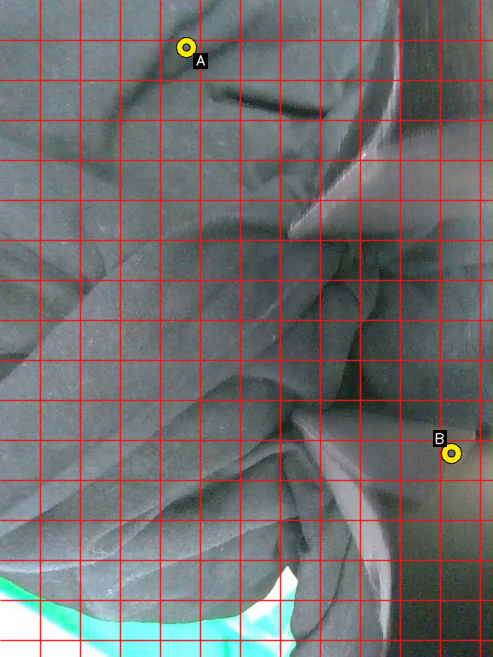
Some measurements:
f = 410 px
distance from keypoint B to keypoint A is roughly 15.1 centimetres
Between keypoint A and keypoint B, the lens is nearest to keypoint B.
